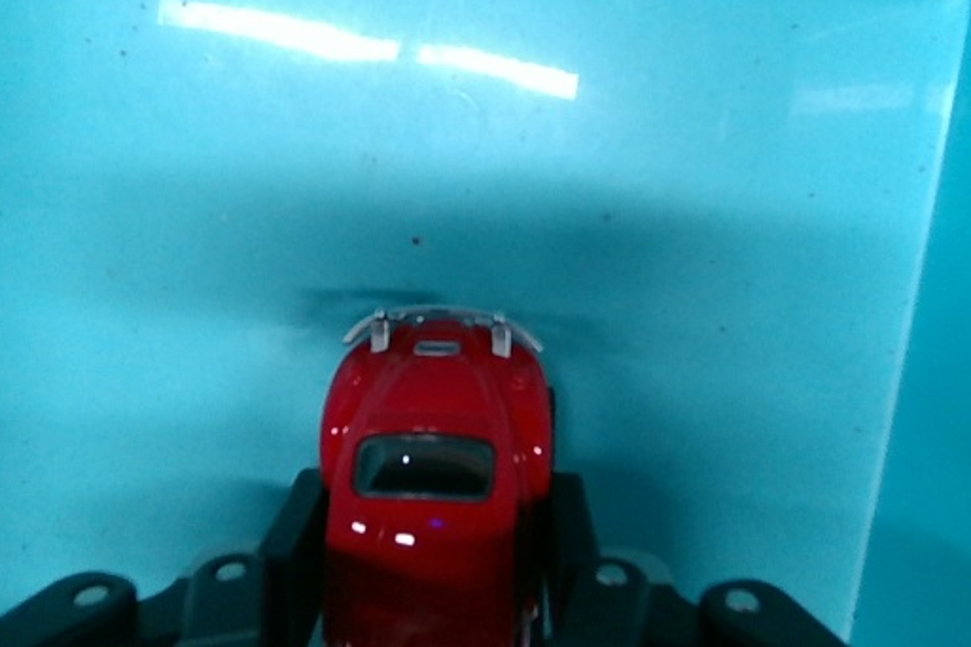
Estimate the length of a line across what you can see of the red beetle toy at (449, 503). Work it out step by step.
Physical size ≈ 3.7 cm
Edge pixels: (330, 503), (540, 503)
Size in pixels = 540 − 330 = 210 px
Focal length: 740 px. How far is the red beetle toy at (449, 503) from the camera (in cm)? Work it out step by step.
Depth = focal length × physical size ÷ size in pixels = 740 × 3.7 ÷ 210 = 13.0 cm
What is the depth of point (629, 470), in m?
0.168
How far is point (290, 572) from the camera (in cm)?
12.7
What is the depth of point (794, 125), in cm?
16.0
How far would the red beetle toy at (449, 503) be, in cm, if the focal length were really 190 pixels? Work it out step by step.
Depth = focal length × physical size ÷ size in pixels = 190 × 3.7 ÷ 210 = 3.3 cm
